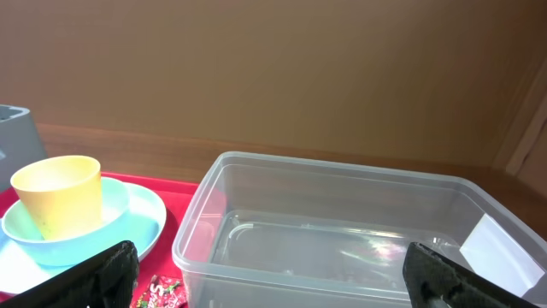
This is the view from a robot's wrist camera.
Horizontally, the gripper falls on this side of the small red printed snack wrapper located at (164,295) in the photo: right
The gripper backs away from the plate located at (26,274) by moving to the right.
